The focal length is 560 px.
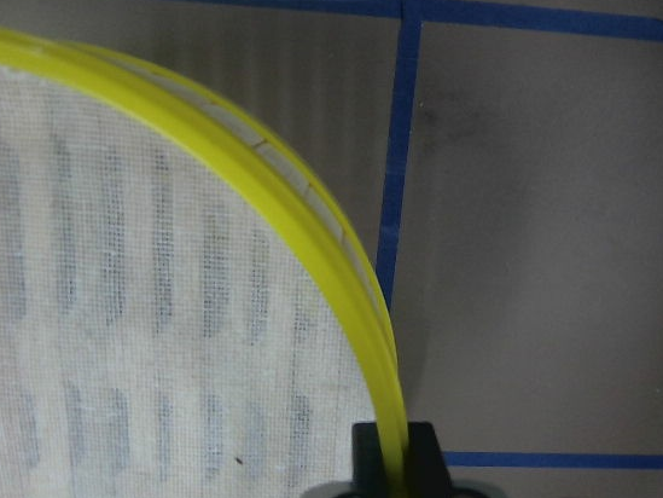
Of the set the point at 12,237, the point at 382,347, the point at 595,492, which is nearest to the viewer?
the point at 382,347

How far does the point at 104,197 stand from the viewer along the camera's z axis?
19.2 cm

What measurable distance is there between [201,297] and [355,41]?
0.14 m

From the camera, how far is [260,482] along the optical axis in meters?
0.20

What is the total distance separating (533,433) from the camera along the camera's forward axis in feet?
1.06

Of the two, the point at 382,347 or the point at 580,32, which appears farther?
the point at 580,32

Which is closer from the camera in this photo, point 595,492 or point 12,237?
point 12,237

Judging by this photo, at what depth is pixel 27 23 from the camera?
24.6 cm

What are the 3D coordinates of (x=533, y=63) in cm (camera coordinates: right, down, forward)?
(9.4, -8.7, 25.7)

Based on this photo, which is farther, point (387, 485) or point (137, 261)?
point (137, 261)

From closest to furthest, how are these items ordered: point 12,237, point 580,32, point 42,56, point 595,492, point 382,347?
point 42,56 < point 382,347 < point 12,237 < point 580,32 < point 595,492

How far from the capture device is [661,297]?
0.30 m

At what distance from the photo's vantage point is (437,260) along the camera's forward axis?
0.29 meters

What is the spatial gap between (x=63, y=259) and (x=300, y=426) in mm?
99

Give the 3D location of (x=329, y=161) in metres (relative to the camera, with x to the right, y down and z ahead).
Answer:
(-0.001, -0.042, 0.269)

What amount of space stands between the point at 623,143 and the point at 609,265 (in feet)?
0.21

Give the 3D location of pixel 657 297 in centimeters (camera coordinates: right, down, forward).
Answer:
(17.8, 2.7, 29.8)

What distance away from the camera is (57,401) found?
206 mm

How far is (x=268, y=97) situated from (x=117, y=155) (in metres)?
0.09

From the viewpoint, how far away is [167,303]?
20.1cm

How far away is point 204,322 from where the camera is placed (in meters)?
0.20

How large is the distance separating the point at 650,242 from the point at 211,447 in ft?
0.79
